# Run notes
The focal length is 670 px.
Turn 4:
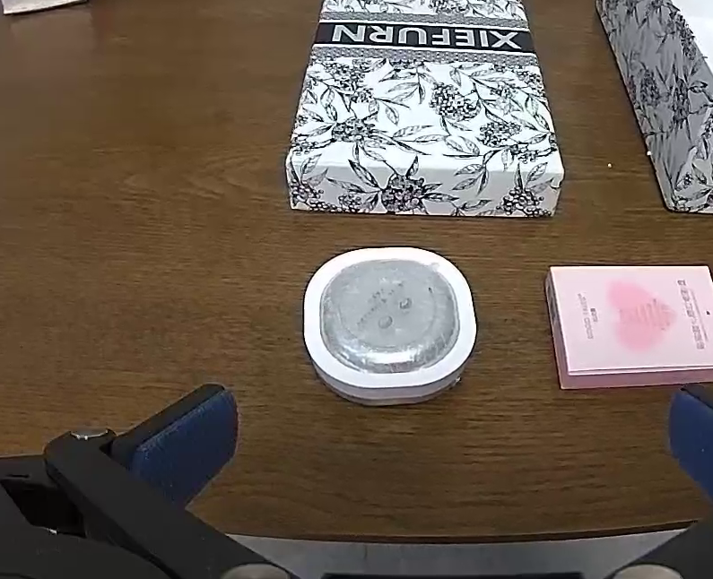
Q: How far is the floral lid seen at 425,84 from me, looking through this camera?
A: It's about 0.39 m away.
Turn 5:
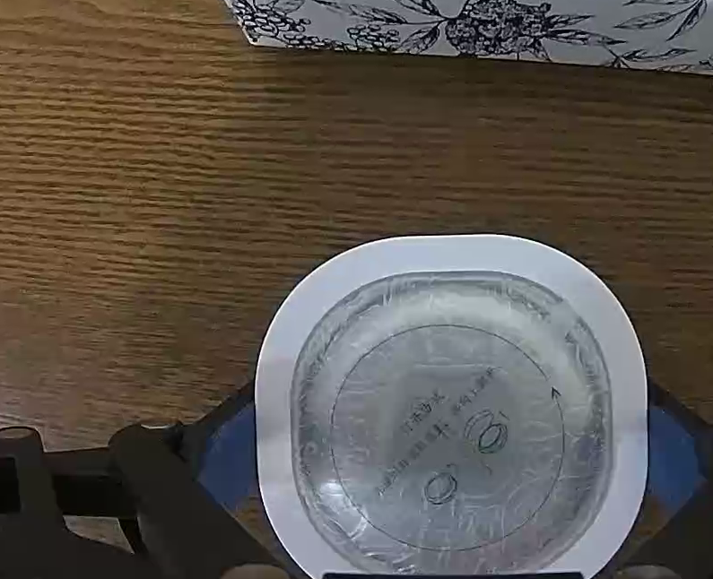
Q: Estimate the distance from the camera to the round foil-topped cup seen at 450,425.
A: Close to 0.13 m.
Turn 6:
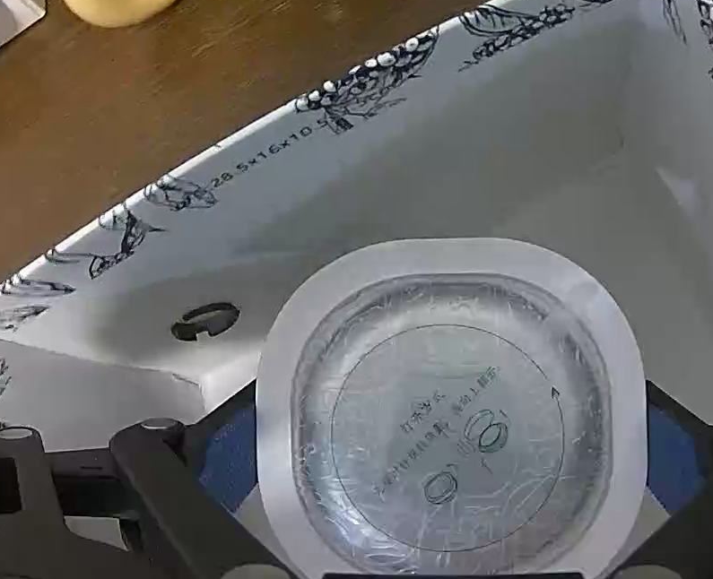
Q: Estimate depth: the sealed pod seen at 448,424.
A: Roughly 0.13 m from the viewpoint.
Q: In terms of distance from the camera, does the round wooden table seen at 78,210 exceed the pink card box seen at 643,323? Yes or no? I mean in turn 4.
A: Yes.
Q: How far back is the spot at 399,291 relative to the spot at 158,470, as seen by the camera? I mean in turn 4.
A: Roughly 0.20 m.
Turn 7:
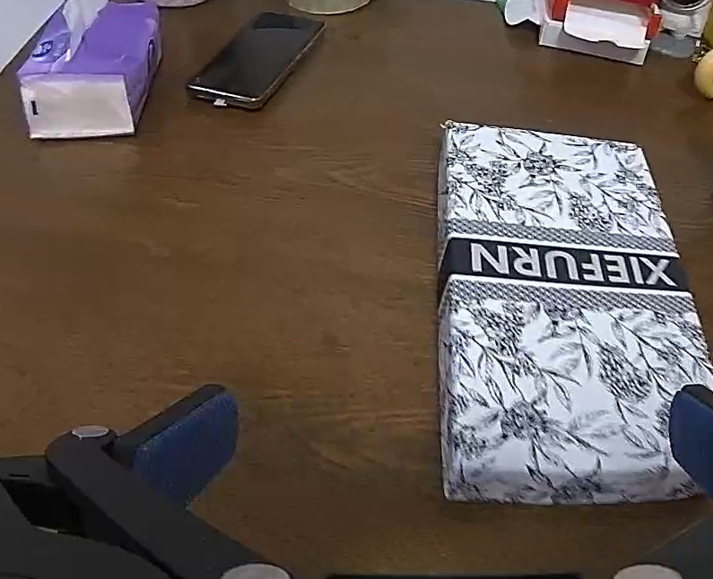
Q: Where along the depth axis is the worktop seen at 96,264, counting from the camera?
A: Around 0.42 m.
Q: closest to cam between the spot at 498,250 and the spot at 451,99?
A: Closer: the spot at 498,250
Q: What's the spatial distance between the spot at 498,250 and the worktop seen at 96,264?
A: Somewhere around 0.26 m.
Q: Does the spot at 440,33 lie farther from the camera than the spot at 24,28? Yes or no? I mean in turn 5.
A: No.
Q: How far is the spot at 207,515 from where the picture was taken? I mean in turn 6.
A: The depth is 0.08 m.
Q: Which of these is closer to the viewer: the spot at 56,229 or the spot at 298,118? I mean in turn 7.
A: The spot at 56,229, by the look of it.
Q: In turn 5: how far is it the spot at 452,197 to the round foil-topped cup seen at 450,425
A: I'd say 0.06 m.
